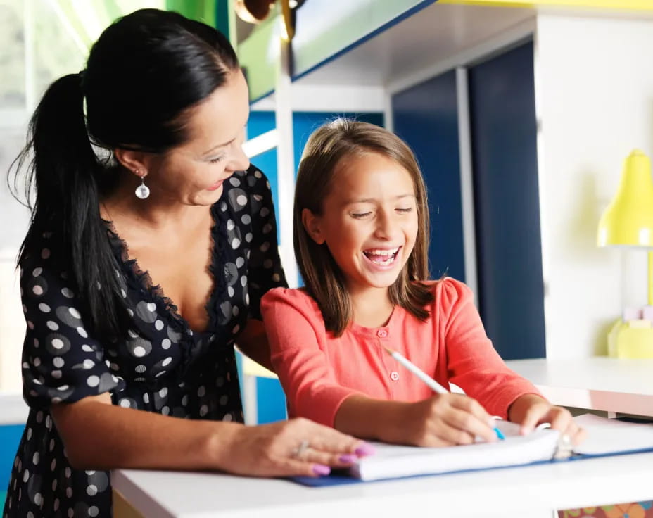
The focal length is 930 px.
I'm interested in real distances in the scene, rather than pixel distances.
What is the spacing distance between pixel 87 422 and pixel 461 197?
7.01ft

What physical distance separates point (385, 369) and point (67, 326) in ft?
1.44

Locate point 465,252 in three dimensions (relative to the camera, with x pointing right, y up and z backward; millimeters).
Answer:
(446, 21, -2971)

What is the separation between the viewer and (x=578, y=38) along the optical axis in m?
2.45

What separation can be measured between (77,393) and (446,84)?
7.32 ft

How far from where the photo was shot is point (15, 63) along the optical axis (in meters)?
3.59

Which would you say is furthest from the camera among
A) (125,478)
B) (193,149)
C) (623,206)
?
(623,206)

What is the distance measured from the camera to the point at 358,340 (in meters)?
1.30

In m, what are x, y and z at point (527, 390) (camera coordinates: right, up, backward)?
(0.24, -0.16, -1.12)

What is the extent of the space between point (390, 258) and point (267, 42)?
5.90 feet

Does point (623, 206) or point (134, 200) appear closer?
point (134, 200)

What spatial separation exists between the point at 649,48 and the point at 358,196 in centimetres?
153

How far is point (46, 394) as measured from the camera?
1.04 metres

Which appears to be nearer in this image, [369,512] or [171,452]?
[369,512]

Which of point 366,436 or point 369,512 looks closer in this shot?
point 369,512

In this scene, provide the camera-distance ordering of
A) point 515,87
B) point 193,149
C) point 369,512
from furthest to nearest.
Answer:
point 515,87
point 193,149
point 369,512

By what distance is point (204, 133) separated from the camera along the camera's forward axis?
1099 millimetres

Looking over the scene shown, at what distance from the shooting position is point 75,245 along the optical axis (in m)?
1.12

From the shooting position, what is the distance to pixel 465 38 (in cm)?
270

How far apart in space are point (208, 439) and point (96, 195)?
0.43m

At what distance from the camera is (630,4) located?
2342mm

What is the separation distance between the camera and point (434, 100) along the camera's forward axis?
3129 mm

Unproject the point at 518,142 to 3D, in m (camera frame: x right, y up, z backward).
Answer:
(0.56, 0.34, -2.71)
